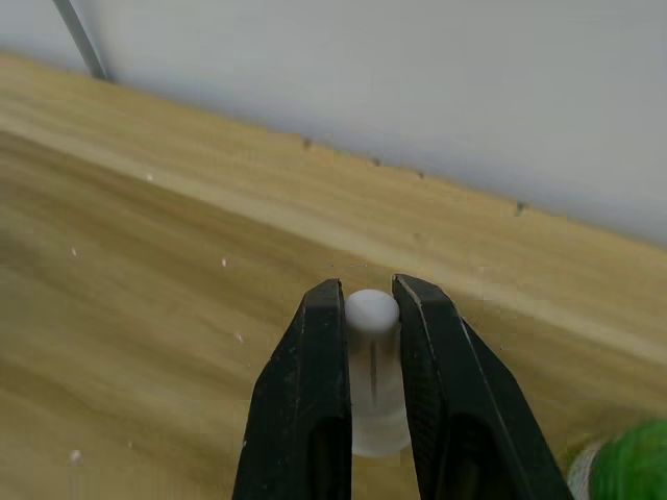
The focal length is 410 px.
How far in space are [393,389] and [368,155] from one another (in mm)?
126

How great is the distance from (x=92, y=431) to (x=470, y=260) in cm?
13.4

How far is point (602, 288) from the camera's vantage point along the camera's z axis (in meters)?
0.147

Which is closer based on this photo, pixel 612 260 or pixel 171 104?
pixel 612 260

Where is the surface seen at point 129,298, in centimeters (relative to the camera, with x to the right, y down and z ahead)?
(-7.0, 1.6, 13.8)

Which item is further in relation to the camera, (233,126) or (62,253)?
(233,126)

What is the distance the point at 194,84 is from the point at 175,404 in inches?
6.40

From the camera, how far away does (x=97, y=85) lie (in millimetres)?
212

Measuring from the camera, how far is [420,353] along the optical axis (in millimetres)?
73

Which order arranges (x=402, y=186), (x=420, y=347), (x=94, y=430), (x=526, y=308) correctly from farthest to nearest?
(x=402, y=186) → (x=526, y=308) → (x=94, y=430) → (x=420, y=347)

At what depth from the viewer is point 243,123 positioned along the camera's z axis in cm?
19.8

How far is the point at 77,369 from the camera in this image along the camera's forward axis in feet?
0.401

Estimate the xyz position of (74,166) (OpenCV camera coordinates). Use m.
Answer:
(-0.113, -0.037, 0.174)

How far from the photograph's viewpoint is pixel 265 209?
0.536 ft

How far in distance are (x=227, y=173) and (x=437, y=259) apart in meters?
0.095

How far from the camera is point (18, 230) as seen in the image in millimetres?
152

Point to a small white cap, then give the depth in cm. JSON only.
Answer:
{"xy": [373, 313], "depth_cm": 8.9}

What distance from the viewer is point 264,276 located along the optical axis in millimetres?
146
